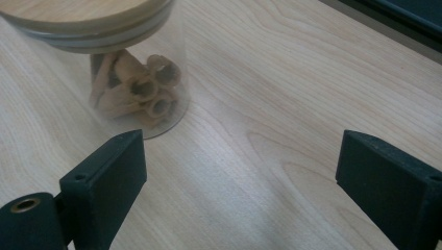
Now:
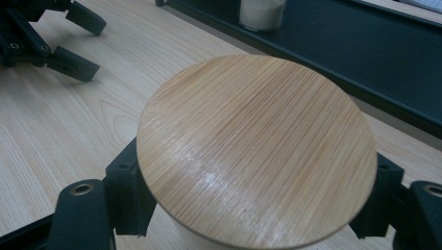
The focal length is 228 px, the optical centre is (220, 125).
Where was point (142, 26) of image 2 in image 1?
out of view
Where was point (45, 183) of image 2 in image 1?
[22, 85]
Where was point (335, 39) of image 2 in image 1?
out of view
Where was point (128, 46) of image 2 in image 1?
out of view
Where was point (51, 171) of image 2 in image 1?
[27, 75]
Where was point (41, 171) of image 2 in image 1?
[17, 75]
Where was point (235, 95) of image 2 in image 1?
out of view
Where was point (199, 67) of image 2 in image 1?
out of view
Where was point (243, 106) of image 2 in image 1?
out of view
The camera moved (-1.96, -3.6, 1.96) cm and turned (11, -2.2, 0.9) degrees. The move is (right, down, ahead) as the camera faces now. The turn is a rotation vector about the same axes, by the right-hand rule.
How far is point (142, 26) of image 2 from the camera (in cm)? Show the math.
In image 1: out of view, so can't triangulate
Depth by eye ≈ 31.3 cm
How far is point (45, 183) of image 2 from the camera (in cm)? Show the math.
In image 1: (22, 85)
Lens distortion: small
Corrected for the turn = (22, 85) rotated by (-11, 2.2, -0.9) degrees = (39, 133)
Parallax in y = 133 - 183 = -50 px
Pixels from centre = 133 - 125 = 8 px
Depth = (focal length * move down - pixels from centre * move ahead) / parallax = (228 * (-3.6) - 8 * 1.96) / (-50) = (-820.8 - 15.68) / (-50) = -836.48 / (-50) = 16.7 cm
